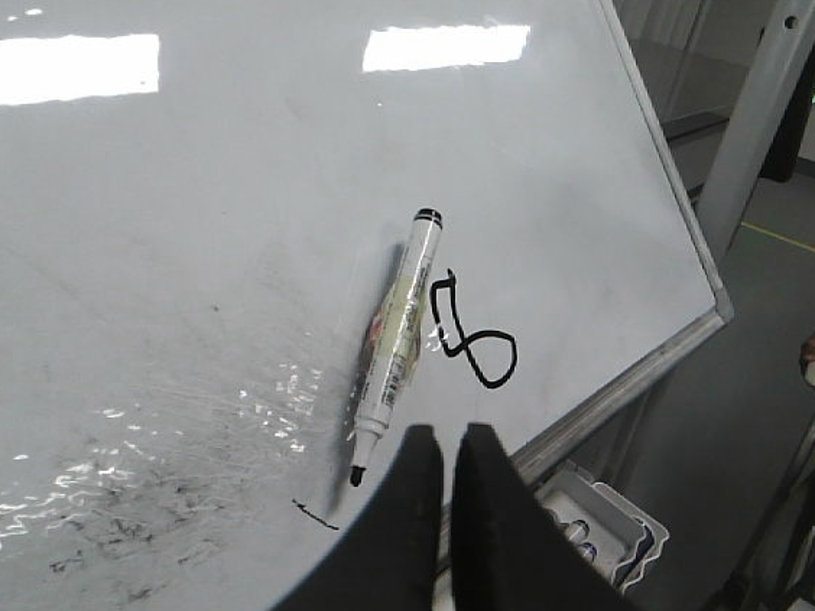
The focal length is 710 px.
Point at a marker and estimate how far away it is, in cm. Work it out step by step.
Location: (402, 309)
Opposite edges: (361, 483), (427, 208)
Size in pixels = √((427 - 361)² + (483 - 208)²) = 283 px
True size ≈ 14.0 cm
Distance = focal length × true size / size in pixels = 710 × 14.0 / 283 = 35.1 cm
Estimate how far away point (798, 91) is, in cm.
62.7
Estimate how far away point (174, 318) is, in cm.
27.4
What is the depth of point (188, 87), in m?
0.30
